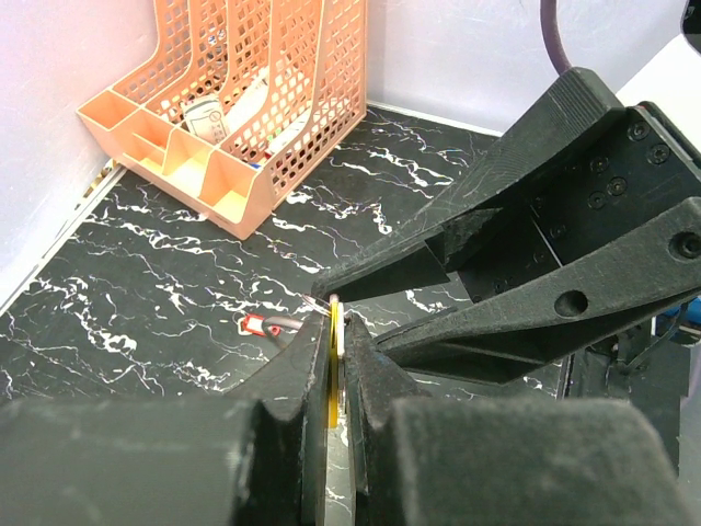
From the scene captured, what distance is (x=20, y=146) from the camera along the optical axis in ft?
1.91

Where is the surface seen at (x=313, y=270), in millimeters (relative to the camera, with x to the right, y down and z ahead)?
(-39, 6, 592)

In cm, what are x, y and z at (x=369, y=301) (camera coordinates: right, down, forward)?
(3.6, 4.7, 56.4)

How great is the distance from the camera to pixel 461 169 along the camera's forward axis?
677 millimetres

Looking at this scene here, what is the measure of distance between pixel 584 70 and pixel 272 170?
50.1 cm

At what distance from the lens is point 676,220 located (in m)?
0.12

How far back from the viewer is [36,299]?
1.915ft

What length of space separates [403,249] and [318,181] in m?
0.54

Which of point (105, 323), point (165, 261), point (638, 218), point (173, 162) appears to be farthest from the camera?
point (173, 162)

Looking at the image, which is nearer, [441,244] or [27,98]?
[441,244]

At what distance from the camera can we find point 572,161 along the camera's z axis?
148mm

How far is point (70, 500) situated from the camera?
2.9 centimetres

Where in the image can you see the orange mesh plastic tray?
[274,99]

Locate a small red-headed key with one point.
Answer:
[259,324]

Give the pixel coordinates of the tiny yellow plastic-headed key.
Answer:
(332, 367)

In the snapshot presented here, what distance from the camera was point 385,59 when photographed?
2.388 feet

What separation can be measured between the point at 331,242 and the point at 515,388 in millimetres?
303

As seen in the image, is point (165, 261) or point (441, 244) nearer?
point (441, 244)

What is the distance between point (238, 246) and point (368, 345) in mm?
535

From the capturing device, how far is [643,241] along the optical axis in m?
0.12
